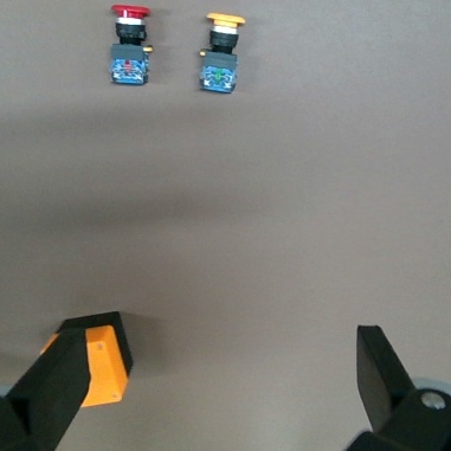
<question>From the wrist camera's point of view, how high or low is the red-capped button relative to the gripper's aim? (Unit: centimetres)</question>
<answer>up by 17.9 centimeters</answer>
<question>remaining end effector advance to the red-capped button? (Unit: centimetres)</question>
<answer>~30.8 centimeters</answer>
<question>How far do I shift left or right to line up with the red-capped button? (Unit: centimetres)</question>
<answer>left by 10.1 centimeters</answer>
